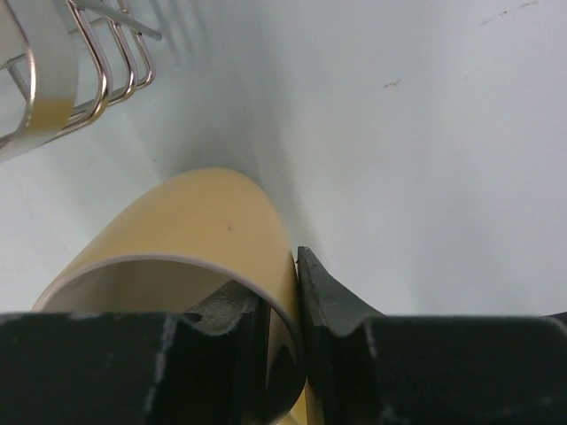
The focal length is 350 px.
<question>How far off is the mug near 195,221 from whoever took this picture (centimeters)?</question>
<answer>10.6</answer>
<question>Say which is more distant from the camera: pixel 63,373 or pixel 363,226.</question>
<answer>pixel 363,226</answer>
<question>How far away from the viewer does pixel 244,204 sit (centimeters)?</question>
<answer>13.4</answer>
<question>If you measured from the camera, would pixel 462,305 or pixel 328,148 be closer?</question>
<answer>pixel 328,148</answer>
